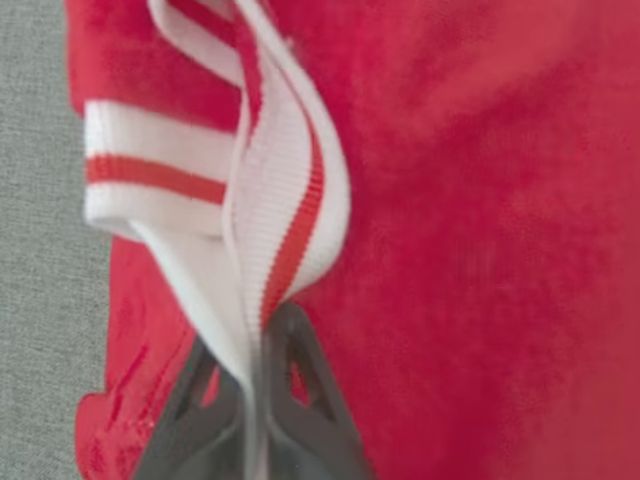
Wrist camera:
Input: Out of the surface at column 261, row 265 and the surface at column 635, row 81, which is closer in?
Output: The surface at column 261, row 265
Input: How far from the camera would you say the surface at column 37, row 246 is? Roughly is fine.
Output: 19 cm
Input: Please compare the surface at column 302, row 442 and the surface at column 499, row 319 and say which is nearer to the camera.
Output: The surface at column 302, row 442
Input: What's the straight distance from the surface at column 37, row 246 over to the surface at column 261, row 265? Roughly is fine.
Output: 12 cm
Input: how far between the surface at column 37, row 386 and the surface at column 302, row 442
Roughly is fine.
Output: 14 cm
